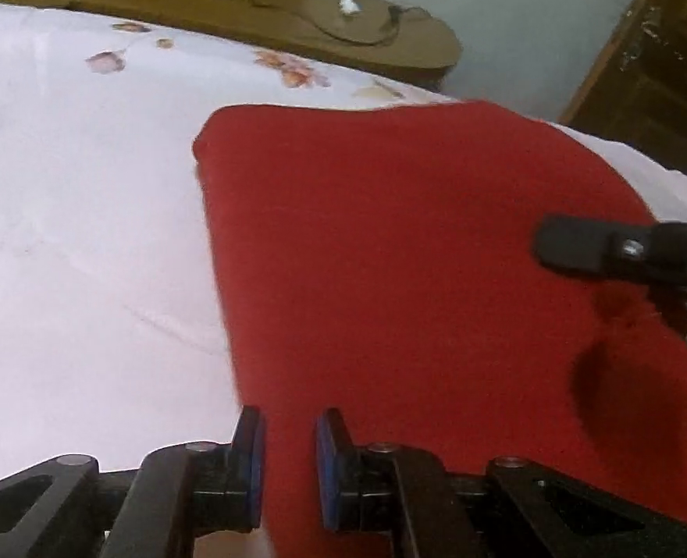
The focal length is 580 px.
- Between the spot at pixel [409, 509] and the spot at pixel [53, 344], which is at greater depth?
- The spot at pixel [53, 344] lies farther out.
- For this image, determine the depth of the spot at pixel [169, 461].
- Roughly 9.5 centimeters.
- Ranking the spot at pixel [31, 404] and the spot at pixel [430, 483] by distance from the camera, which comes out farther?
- The spot at pixel [31, 404] is the farther one.
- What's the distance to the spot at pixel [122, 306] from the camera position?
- I'd say 24.8 centimeters.
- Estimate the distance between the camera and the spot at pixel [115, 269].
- Looks like 26.1 centimeters.
